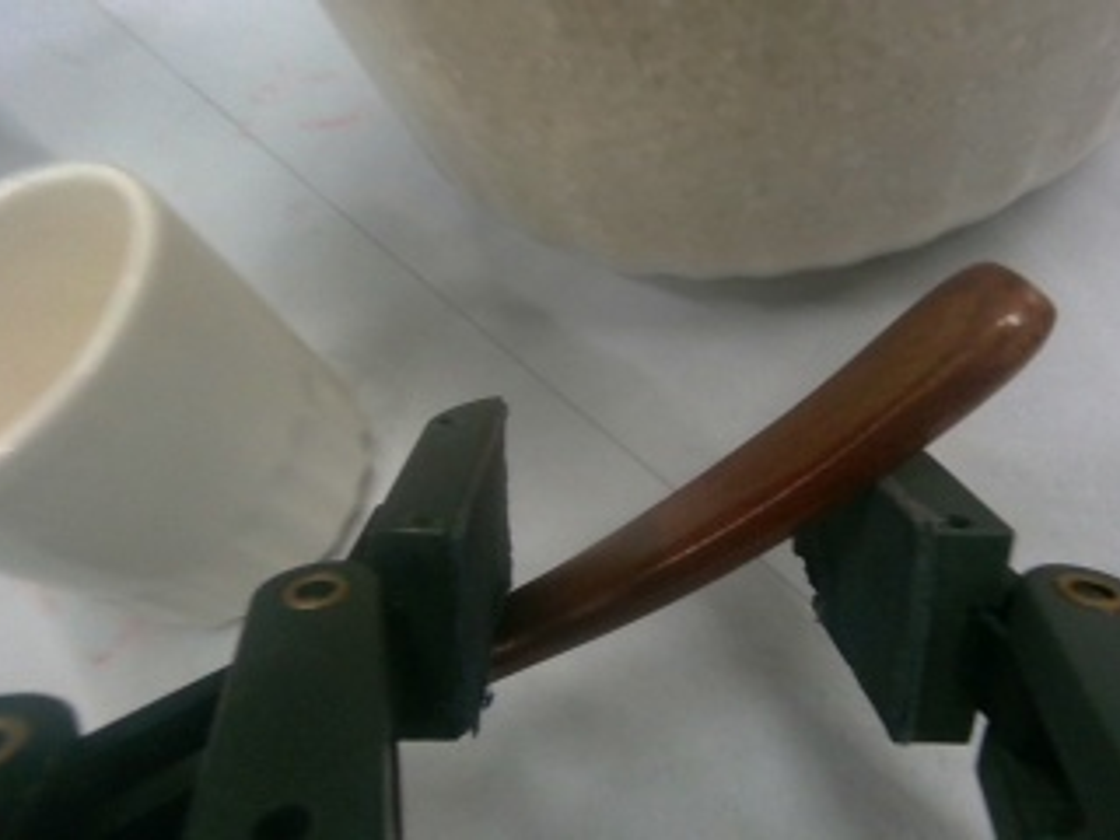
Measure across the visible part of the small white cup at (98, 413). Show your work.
Physical size ≈ 6.1 cm
Opposite edges: (50, 577), (162, 201)
Size in pixels = √((162 - 50)² + (577 - 201)²) = 392 px
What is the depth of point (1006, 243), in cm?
14.7
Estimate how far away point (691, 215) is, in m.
0.122
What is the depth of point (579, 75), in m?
0.100
